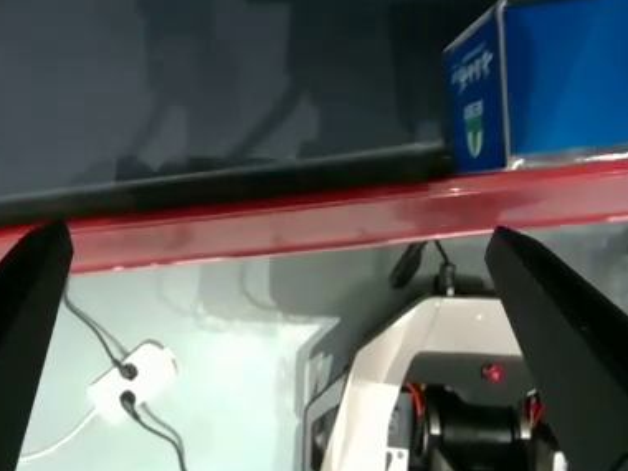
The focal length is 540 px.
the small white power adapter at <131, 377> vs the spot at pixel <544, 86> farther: small white power adapter at <131, 377>
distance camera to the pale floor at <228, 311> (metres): 1.12
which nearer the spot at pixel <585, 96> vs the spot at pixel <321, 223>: spot at pixel <585, 96>
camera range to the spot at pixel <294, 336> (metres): 1.14
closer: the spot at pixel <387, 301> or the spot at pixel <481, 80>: spot at pixel <481, 80>
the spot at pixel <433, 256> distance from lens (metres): 1.09
